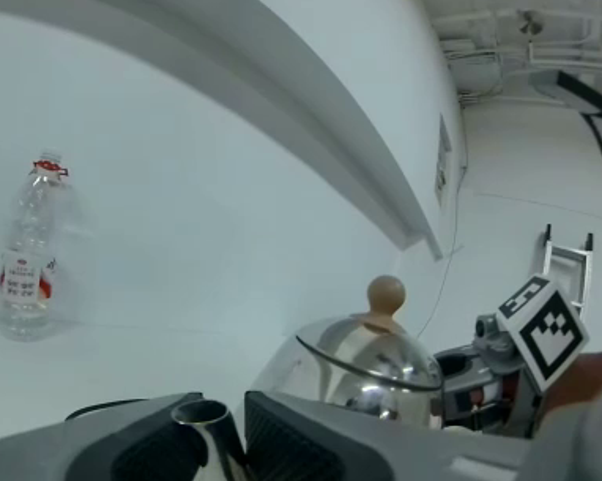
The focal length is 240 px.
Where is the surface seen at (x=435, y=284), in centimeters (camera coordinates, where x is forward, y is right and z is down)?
(189.3, 109.2, 31.5)

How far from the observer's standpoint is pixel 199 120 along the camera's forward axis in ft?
1.524

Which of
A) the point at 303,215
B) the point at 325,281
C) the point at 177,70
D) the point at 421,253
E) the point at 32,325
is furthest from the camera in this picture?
the point at 421,253

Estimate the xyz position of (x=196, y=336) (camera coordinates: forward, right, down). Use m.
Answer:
(0.500, -0.245, 0.231)

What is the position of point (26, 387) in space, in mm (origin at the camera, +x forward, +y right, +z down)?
(127, -329, 174)

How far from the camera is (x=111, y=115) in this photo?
0.328 metres

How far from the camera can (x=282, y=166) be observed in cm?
66.4

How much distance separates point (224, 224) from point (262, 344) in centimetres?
35.5

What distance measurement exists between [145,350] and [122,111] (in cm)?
46.3

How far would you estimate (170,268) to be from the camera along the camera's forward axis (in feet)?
1.501

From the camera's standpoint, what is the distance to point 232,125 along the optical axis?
52.8 centimetres

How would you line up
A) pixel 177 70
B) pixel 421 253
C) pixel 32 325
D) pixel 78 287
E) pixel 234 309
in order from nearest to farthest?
pixel 32 325, pixel 78 287, pixel 177 70, pixel 234 309, pixel 421 253

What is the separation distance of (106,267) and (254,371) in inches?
15.18

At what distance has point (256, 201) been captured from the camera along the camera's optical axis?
2.003 feet

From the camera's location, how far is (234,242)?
57.8cm

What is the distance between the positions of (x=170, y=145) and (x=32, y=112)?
0.268 m

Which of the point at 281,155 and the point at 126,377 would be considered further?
the point at 281,155

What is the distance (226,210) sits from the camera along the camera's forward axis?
548mm

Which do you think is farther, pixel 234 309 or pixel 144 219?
pixel 234 309

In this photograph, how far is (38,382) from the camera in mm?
146

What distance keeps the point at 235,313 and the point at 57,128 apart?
1.931ft

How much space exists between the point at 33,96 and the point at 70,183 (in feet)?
0.571

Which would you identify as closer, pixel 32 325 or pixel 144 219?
pixel 32 325
